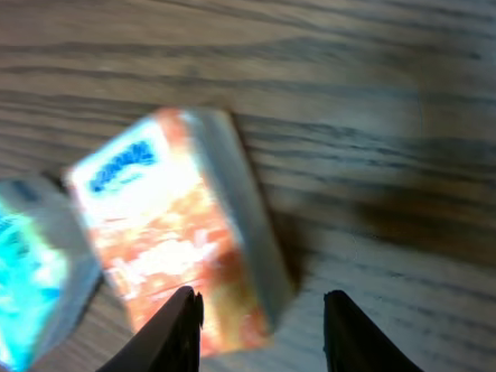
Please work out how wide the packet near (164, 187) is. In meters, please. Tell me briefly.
The true width of the packet near (164, 187) is 0.055 m.

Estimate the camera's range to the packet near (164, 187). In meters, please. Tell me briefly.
In this image, the depth of the packet near (164, 187) is roughly 0.103 m.

